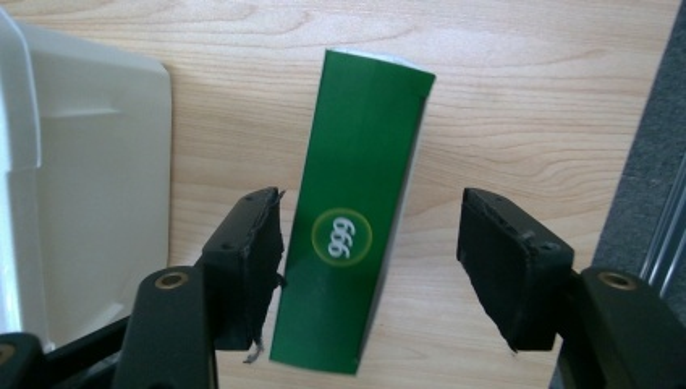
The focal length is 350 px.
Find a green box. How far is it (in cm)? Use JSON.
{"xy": [374, 89], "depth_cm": 11.4}
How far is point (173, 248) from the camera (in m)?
0.252
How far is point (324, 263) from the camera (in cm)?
12.9
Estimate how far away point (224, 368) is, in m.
0.279
